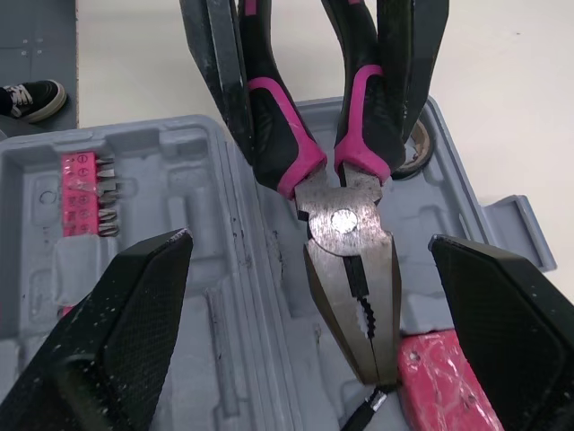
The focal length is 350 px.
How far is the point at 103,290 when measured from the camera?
0.211 feet

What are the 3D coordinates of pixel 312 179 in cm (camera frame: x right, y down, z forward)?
(0.8, -1.2, 10.5)

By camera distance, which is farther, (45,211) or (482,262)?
(45,211)

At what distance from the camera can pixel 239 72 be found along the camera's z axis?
0.311 ft

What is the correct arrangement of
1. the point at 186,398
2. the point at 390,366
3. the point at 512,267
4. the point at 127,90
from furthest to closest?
the point at 127,90 > the point at 186,398 > the point at 390,366 > the point at 512,267

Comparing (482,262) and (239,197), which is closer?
(482,262)

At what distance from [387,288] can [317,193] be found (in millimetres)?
33

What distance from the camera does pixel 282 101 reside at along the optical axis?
0.353ft

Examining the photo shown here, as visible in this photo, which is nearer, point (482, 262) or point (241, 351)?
point (482, 262)

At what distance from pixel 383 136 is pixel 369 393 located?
12.5cm

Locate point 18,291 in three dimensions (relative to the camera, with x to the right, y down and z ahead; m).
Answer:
(-0.128, 0.035, 0.166)

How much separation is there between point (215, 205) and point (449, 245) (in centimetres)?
12.6

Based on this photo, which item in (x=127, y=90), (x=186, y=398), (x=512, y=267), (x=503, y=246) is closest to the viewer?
(x=512, y=267)

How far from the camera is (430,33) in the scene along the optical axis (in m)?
0.095

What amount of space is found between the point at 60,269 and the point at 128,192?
5.1cm

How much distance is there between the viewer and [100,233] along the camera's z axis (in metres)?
0.173

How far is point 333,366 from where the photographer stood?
167 millimetres

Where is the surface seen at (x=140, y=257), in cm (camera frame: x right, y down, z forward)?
(-3.0, 0.8, 7.2)

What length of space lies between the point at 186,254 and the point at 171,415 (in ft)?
0.313

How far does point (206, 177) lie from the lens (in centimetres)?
19.3

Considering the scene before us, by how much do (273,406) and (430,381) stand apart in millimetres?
71

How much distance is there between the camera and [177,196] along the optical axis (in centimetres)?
19.0

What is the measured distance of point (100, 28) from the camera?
233 millimetres
